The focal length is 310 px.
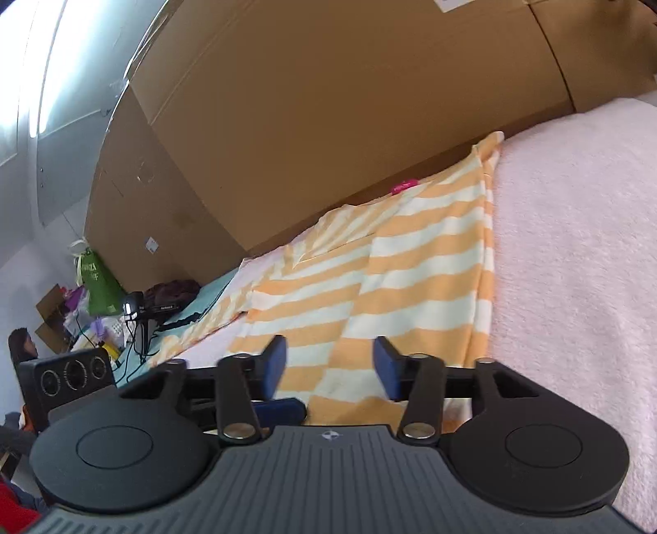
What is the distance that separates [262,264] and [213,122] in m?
0.282

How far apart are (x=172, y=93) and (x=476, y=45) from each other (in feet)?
1.666

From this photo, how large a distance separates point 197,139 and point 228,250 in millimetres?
303

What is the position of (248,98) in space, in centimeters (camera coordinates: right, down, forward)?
(-13.4, -26.9, 41.7)

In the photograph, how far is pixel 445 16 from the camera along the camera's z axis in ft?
0.853

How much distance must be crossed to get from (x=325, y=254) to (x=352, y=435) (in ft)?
1.156

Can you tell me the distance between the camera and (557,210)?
0.184 metres

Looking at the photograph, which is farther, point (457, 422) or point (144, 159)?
point (144, 159)

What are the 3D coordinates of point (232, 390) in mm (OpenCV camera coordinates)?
(-28, 33, 76)

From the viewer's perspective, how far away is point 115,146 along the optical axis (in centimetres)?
62.6

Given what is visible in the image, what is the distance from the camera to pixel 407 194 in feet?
1.252

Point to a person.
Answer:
(21,344)

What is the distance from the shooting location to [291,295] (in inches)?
14.34

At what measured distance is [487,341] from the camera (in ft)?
0.475

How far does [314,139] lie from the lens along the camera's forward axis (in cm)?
43.7

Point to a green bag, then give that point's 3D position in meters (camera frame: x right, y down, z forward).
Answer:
(97, 283), at (-1.119, 0.068, 1.138)

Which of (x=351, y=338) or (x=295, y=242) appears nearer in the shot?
(x=351, y=338)

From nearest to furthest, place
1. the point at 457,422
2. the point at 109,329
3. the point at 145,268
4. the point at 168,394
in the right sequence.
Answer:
the point at 168,394
the point at 457,422
the point at 145,268
the point at 109,329

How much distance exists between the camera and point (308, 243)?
1.594 feet
